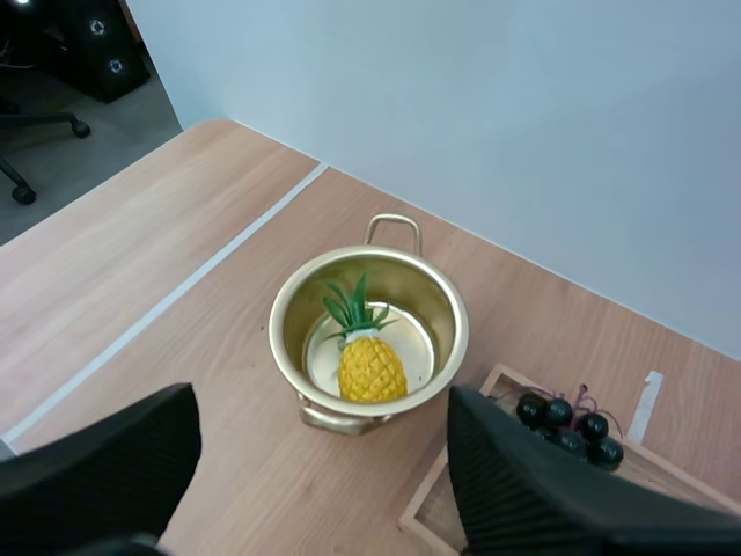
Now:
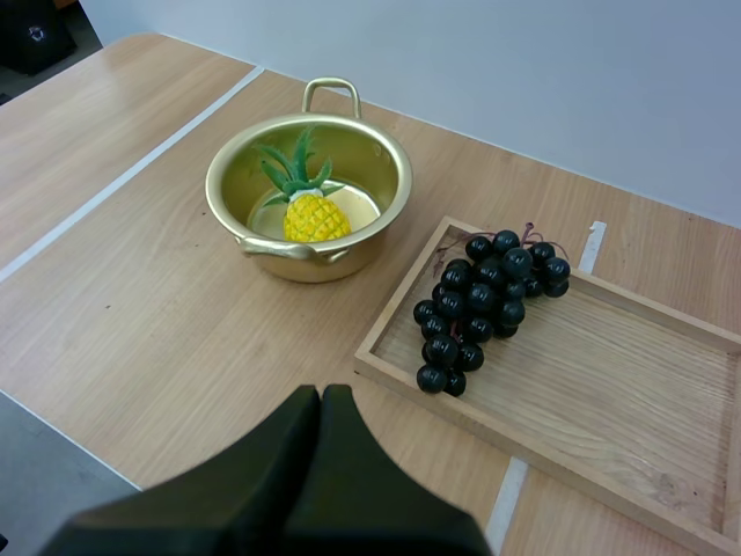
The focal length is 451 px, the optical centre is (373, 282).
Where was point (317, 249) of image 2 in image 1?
[372, 414]
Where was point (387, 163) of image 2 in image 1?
[444, 305]
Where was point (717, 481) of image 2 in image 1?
out of view
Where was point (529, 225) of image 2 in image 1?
[583, 386]
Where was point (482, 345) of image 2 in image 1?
hidden
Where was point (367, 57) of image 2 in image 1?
[430, 175]
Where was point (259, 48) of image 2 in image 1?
[325, 148]
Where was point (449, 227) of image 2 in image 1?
[501, 375]
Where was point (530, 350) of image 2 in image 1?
hidden
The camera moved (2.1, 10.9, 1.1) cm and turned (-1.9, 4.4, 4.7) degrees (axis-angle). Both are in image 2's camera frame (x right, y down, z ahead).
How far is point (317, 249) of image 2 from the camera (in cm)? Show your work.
In image 1: (372, 414)
Lens distortion: small
Corrected for the turn = (372, 414) rotated by (1.9, -4.4, -4.7) degrees = (348, 399)
Parallax in y = 399 − 249 = 150 px
Pixels from centre = 399 − 282 = 117 px
Depth = (focal length × move down − pixels from centre × move ahead) / parallax = (451 × 10.9 − 117 × 1.1) / 150 = (4915.9 − 128.7) / 150 = 4787.2 / 150 = 31.9 cm
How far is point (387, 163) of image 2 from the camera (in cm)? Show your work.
In image 1: (444, 305)
Lens distortion: small
Corrected for the turn = (444, 305) rotated by (1.9, -4.4, -4.7) degrees = (410, 285)
Parallax in y = 285 − 163 = 122 px
Pixels from centre = 285 − 282 = 3 px
Depth = (focal length × move down − pixels from centre × move ahead) / parallax = (451 × 10.9 − 3 × 1.1) / 122 = (4915.9 − 3.3) / 122 = 4912.6 / 122 = 40.3 cm
